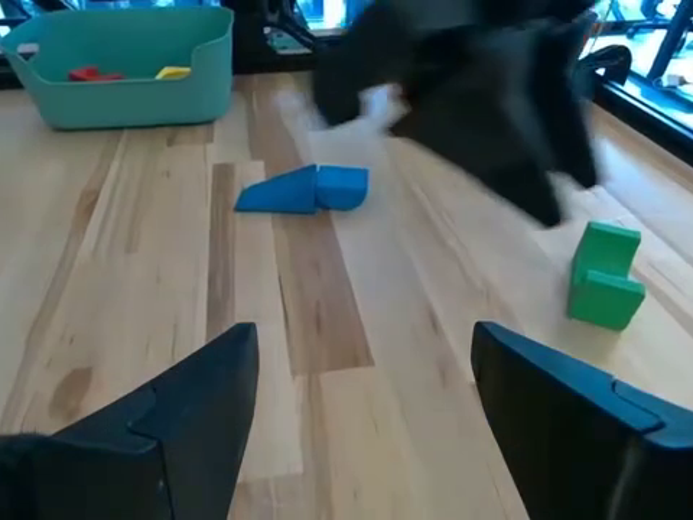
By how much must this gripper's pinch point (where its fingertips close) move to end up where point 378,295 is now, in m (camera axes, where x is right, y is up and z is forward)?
(0.013, -0.002, 0.174)

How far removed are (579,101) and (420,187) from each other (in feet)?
0.54

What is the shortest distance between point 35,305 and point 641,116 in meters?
0.53

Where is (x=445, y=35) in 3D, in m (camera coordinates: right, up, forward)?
(0.031, 0.070, 0.147)

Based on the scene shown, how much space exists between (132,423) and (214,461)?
2.1 cm

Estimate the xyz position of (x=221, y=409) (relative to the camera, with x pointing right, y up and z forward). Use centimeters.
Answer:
(-2.2, -2.6, 8.0)

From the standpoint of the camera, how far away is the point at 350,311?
0.27 m

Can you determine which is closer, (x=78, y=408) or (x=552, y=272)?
(x=78, y=408)

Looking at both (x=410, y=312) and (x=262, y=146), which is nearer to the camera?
(x=410, y=312)

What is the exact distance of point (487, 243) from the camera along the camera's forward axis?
1.066 ft

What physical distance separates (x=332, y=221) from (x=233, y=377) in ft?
0.85

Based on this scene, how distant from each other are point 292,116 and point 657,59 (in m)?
3.43

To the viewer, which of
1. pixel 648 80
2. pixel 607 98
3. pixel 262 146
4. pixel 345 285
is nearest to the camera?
pixel 345 285

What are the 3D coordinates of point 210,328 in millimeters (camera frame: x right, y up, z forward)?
(-76, -38, 260)

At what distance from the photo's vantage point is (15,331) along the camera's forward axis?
253 mm

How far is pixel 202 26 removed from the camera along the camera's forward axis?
1.684 ft

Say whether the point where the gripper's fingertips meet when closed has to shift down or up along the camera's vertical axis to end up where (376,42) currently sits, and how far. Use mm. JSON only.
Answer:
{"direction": "up", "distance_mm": 85}

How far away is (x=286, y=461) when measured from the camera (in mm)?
203

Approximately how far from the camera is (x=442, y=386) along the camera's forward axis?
235 mm

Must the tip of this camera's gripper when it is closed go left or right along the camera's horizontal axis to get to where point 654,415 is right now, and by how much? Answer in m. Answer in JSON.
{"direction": "right", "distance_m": 0.036}

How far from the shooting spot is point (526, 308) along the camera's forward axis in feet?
0.91

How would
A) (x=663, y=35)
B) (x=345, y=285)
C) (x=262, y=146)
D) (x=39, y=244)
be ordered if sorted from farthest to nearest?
(x=663, y=35) > (x=262, y=146) > (x=39, y=244) > (x=345, y=285)

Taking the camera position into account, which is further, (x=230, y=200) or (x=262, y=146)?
(x=262, y=146)

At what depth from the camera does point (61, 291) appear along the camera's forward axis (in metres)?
0.28

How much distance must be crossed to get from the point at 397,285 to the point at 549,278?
96mm

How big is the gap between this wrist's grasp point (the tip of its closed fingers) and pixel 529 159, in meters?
0.11

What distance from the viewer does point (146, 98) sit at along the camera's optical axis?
0.43 meters
